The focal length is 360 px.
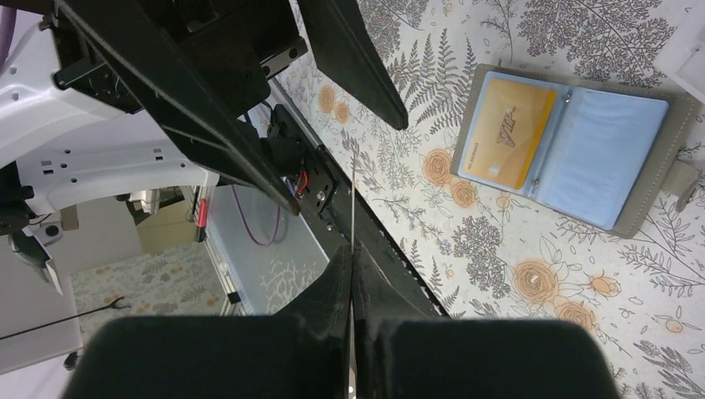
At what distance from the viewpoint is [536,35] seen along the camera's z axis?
29.7 centimetres

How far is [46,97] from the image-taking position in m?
0.249

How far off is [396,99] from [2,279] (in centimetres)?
234.0

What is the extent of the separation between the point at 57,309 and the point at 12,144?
6.852 ft

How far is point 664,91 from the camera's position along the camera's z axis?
24.2 cm

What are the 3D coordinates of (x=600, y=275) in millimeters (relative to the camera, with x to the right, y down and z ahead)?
(196, 58, 286)

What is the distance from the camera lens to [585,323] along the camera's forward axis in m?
0.299

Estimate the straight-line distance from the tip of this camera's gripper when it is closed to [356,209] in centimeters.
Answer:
34.9

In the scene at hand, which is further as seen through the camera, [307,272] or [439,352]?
[307,272]

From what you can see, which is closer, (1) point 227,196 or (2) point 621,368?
(2) point 621,368

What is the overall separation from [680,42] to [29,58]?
412 mm

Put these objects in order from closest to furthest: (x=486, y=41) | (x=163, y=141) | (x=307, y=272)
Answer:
(x=486, y=41) < (x=163, y=141) < (x=307, y=272)

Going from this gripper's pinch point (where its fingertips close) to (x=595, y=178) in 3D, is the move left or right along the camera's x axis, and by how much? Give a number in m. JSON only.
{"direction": "right", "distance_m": 0.180}

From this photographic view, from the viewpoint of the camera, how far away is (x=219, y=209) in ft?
2.944

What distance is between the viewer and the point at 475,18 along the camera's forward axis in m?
0.334

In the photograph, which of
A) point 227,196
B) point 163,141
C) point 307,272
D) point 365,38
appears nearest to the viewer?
point 365,38

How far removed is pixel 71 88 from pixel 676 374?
0.475 meters

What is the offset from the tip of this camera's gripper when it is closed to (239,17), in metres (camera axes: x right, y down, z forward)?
(-0.055, -0.108, 0.023)

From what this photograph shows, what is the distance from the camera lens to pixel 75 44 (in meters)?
0.239

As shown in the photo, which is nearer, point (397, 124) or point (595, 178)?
point (397, 124)

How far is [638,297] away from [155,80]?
0.339 metres

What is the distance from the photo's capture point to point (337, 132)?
20.07 inches

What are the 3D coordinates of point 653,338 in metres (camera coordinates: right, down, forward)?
(0.222, 0.101, 0.265)

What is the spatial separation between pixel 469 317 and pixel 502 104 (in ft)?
0.702

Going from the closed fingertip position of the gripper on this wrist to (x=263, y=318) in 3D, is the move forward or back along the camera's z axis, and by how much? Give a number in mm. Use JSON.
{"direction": "back", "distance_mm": 116}

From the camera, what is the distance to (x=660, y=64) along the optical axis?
21.5 cm

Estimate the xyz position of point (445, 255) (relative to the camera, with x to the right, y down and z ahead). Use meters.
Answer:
(0.099, 0.057, 0.398)
